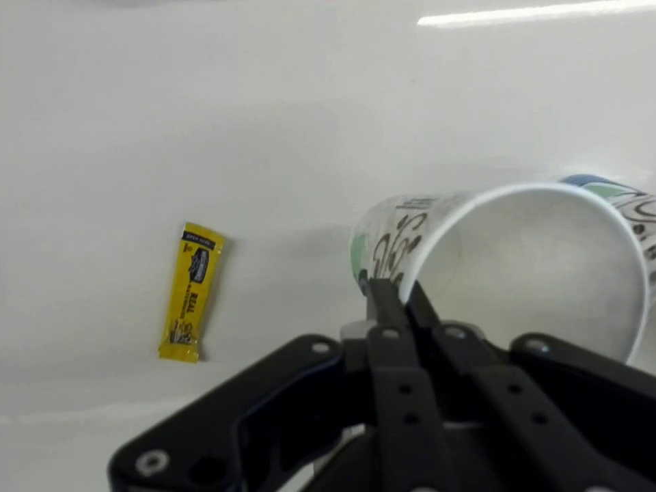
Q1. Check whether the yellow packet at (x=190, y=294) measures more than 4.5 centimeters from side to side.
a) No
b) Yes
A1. a

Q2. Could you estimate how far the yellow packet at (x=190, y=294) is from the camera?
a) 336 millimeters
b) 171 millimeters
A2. a

